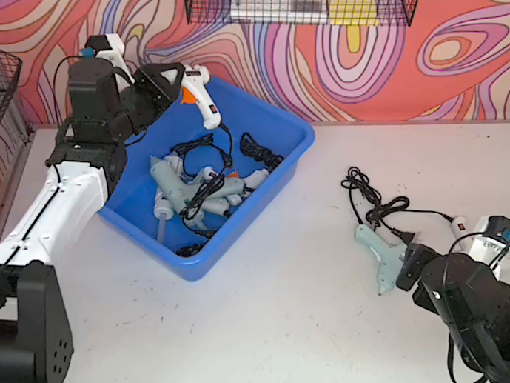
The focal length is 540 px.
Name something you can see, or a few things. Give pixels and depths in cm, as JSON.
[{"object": "white box in basket", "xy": [291, 9], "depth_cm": 84.8}]
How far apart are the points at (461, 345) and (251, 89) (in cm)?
75.8
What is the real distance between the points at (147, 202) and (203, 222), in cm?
13.4
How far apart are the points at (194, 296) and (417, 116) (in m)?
0.670
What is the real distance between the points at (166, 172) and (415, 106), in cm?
58.7
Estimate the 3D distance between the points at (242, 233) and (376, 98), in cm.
44.9
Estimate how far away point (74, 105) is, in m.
0.671
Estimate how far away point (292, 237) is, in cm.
103.5
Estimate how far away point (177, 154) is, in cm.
114.4
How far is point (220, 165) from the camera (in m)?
1.154
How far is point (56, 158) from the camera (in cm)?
65.5
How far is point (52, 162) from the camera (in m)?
0.646
